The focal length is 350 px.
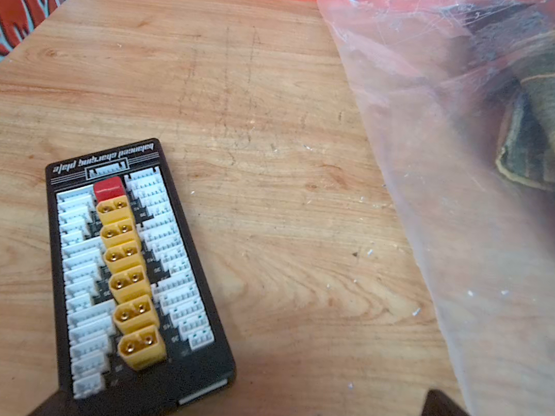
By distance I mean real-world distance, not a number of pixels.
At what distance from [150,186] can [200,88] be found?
11.8 centimetres

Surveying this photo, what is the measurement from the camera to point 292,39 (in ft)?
1.112

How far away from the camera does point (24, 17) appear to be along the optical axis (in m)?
0.358

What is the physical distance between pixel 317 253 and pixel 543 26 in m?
0.233

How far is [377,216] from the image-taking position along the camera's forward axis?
217 millimetres

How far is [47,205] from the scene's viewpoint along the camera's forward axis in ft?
0.655

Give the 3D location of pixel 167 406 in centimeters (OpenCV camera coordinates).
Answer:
(-4.4, 7.4, 13.4)

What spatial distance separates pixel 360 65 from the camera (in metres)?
0.317

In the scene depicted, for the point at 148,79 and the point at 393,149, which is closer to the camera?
the point at 393,149

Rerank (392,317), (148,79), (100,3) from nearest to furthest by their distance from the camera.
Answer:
(392,317) → (148,79) → (100,3)

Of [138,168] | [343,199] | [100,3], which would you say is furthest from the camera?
[100,3]

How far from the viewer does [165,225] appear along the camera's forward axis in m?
0.181

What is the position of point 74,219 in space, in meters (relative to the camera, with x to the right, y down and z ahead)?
(-0.110, 0.006, 0.177)

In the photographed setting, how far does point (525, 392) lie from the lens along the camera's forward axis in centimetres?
16.4

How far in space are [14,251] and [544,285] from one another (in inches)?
11.34

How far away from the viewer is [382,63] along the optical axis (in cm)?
32.0

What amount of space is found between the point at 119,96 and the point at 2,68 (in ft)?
0.382

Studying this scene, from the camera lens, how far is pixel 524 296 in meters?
0.193

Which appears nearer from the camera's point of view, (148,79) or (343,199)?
(343,199)

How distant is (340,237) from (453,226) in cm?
6.9

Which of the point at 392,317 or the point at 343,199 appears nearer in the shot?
the point at 392,317

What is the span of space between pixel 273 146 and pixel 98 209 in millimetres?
124

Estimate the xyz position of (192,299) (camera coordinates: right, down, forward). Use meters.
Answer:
(-0.040, 0.040, 0.158)
